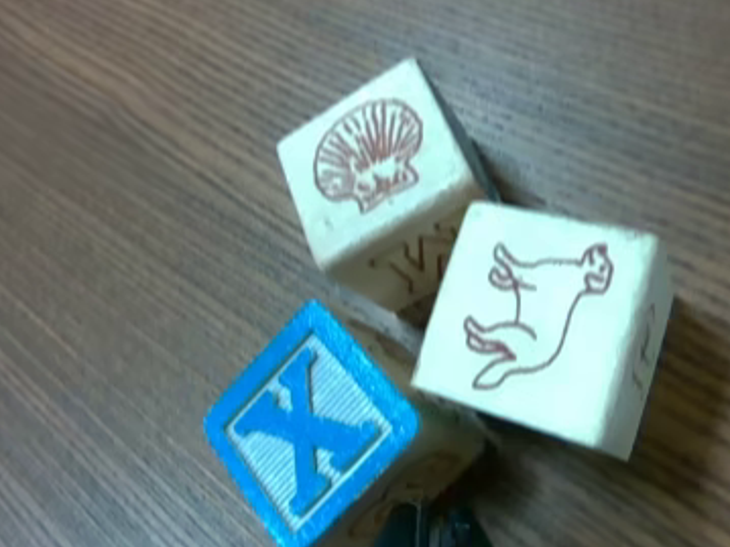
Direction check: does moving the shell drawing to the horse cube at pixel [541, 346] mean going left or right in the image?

right

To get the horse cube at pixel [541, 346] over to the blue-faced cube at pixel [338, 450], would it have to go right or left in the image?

left

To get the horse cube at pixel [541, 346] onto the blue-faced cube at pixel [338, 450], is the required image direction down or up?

down

